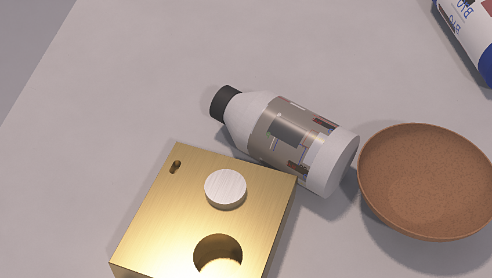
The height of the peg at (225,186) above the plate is 0.6 centimetres.
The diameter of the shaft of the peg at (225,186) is 3.0 centimetres.
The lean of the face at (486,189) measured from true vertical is 33 deg.
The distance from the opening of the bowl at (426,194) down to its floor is 3.1 centimetres.
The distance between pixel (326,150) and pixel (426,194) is 9.6 centimetres.
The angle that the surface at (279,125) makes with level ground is 24 deg.
